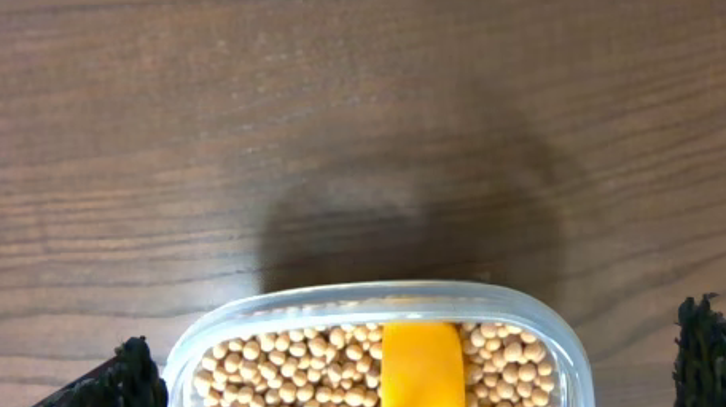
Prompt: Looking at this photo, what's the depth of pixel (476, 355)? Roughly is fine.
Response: 20 cm.

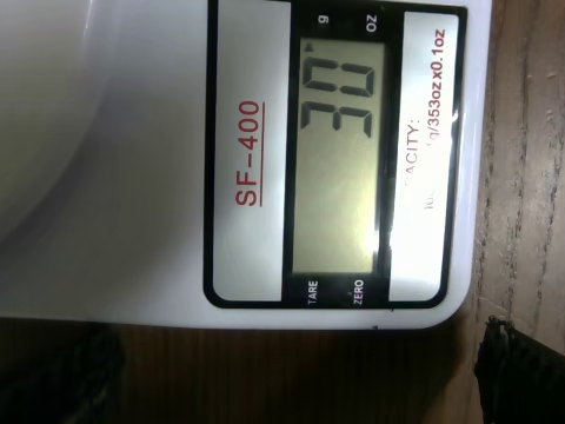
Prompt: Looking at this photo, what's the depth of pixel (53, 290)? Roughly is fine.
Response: 9 cm.

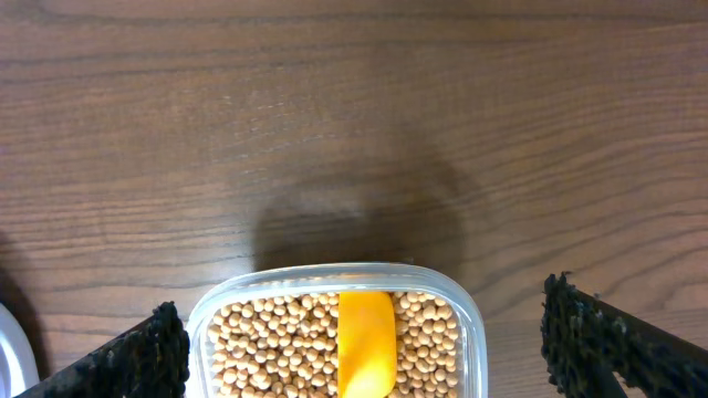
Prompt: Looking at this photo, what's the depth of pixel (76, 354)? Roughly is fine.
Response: 27 cm.

